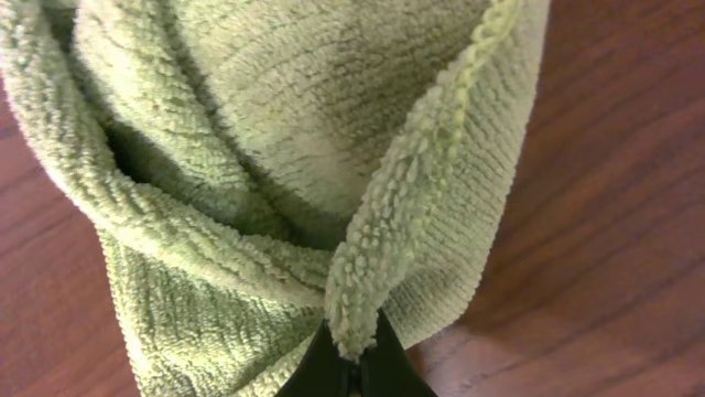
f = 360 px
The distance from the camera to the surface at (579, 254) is 95 millimetres.
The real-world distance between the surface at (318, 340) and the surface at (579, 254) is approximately 73 millimetres.
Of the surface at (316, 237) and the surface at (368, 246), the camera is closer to the surface at (368, 246).
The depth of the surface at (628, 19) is 92 millimetres.
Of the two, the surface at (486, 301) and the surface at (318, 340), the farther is the surface at (486, 301).
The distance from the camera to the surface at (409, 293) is 91 millimetres.
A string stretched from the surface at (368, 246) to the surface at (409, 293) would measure 21 millimetres.
